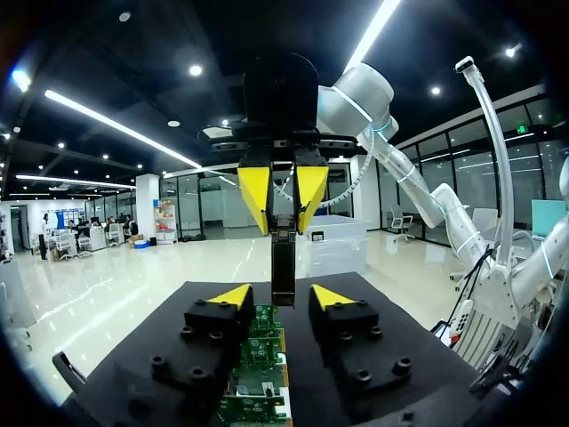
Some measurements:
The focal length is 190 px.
Compare the depth of the optical module at pixel (283, 268) and the green circuit board at pixel (260, 357); which is closer to the camera? Answer in JSON.
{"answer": "optical module"}
Compare the depth of the spot at pixel (359, 263) and the spot at pixel (381, 233); which is closer to the camera? Answer in JSON.
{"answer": "spot at pixel (359, 263)"}
Compare the depth of the spot at pixel (387, 181) and the spot at pixel (407, 137); which is closer to the camera? Answer in JSON.
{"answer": "spot at pixel (407, 137)"}
